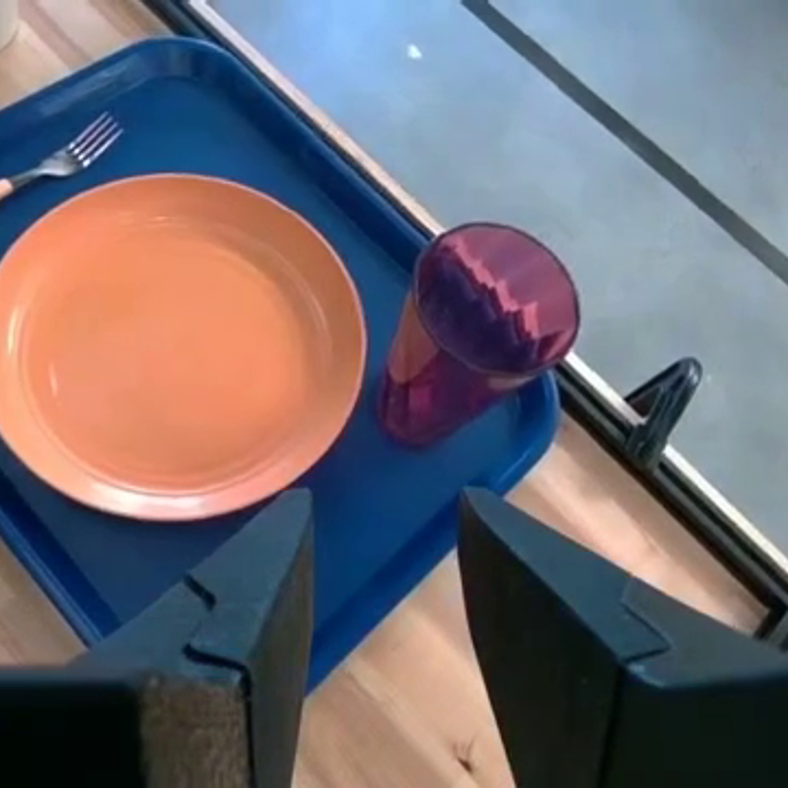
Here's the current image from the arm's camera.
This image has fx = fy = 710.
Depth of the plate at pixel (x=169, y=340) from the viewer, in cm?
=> about 49.1 cm
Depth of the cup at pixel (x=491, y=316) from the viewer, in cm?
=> about 36.1 cm
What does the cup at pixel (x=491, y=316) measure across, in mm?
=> about 80 mm
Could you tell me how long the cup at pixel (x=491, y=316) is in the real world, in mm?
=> about 121 mm
